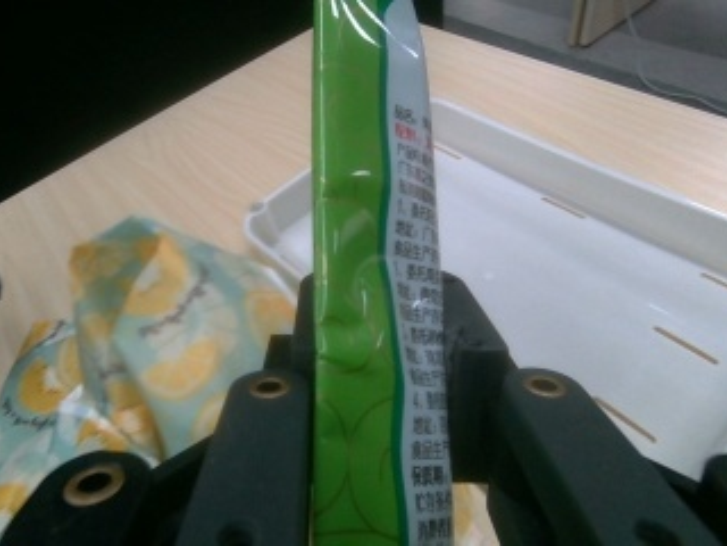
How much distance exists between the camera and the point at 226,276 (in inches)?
9.17

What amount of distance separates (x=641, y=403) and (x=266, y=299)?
214 millimetres

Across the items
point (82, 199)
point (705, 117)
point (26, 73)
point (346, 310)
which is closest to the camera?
point (346, 310)

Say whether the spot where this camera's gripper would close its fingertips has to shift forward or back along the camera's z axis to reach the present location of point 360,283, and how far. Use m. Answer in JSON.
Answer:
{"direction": "back", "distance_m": 0.039}

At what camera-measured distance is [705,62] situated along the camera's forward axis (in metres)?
1.384

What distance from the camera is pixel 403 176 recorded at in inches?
3.12

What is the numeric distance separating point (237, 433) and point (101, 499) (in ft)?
0.056

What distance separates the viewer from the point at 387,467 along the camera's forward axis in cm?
6.8

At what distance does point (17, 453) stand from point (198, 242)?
7.52 inches

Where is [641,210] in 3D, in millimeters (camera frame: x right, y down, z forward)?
(186, -42, 342)

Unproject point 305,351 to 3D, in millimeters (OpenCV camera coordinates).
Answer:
(-9, 12, 78)

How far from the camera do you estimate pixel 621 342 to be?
307 mm

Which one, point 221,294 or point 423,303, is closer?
point 423,303

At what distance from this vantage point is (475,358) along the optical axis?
0.078 meters

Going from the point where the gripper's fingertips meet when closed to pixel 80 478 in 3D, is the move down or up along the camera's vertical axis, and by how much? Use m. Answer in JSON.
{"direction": "down", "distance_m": 0.019}

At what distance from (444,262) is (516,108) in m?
0.199

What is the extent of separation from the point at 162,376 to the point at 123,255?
4.28 inches

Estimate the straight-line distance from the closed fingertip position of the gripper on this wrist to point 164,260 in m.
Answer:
0.142

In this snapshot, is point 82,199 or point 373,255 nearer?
point 373,255

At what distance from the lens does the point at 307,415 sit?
0.220 ft

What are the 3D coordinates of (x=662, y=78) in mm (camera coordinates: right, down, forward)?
(785, -513, 1347)

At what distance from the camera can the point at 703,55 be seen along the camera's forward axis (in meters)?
1.405

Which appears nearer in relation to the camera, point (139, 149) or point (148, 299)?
point (148, 299)

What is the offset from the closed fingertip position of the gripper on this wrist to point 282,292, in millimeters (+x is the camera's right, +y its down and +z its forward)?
(-44, 4, 143)

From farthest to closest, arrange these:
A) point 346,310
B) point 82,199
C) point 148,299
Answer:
1. point 82,199
2. point 148,299
3. point 346,310

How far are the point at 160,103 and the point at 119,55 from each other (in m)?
0.080

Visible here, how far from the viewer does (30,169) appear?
2.297 ft
